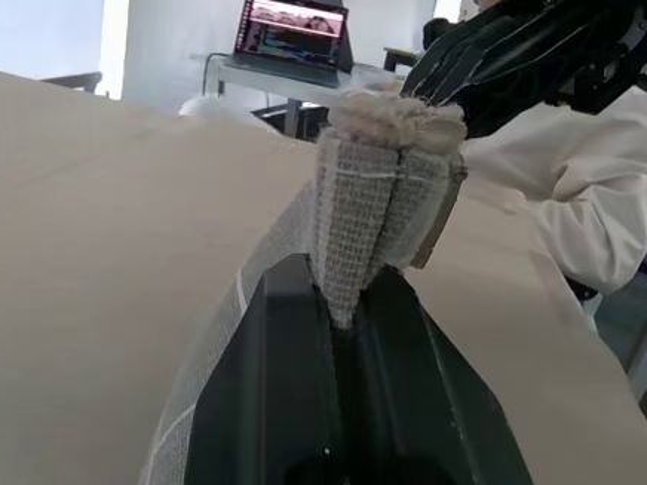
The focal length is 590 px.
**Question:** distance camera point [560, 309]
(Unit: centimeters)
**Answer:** Point [560, 309] sits about 38.8 centimeters away.

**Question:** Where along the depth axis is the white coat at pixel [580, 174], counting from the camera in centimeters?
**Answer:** That's 87.1 centimeters.

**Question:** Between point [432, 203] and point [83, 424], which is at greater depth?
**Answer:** Point [83, 424], I'd say.

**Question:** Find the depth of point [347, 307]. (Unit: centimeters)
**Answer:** Around 7.6 centimeters.

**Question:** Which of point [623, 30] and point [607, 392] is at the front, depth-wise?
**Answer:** Looks like point [623, 30].

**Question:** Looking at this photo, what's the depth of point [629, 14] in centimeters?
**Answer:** Maybe 17.6 centimeters.

